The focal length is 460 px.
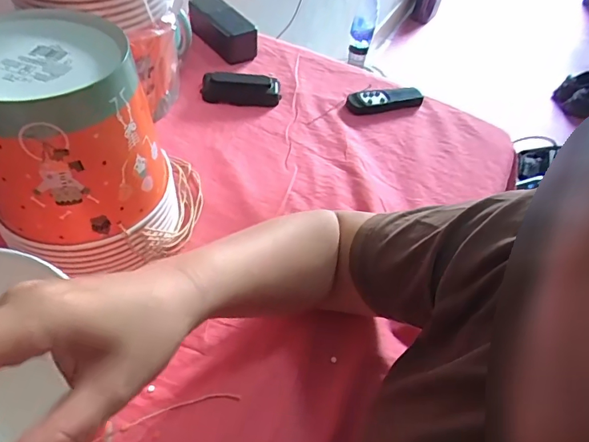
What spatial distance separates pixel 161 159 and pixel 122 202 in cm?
6.3

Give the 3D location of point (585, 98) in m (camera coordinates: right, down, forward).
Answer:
(1.468, -0.618, 2.309)

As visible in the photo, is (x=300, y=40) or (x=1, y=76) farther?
(x=300, y=40)

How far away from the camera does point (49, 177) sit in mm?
335

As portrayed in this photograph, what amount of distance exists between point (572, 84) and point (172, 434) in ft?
8.549

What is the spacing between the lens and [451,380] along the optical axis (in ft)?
0.881

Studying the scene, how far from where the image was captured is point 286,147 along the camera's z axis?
58.0 cm

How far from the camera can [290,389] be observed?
37.9 cm

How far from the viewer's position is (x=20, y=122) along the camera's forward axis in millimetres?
309

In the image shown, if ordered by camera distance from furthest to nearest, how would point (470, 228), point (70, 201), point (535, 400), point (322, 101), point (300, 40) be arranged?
point (300, 40)
point (322, 101)
point (70, 201)
point (470, 228)
point (535, 400)

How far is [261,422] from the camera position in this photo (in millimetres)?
363

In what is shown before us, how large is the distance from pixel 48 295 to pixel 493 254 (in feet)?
0.765

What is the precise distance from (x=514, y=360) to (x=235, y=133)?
43.6cm

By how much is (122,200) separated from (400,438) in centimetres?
27.5

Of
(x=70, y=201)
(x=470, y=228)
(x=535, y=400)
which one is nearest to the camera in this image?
(x=535, y=400)

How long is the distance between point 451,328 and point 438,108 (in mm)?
468

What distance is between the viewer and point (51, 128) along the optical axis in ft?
1.021

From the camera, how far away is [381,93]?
664 millimetres

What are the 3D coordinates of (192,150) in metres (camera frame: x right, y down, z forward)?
(-0.126, -0.087, 0.565)

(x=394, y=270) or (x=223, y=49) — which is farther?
(x=223, y=49)

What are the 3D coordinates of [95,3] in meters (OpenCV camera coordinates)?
(-0.193, -0.212, 0.445)

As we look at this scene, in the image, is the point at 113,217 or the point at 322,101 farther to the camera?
the point at 322,101

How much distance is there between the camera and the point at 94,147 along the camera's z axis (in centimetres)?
33.6
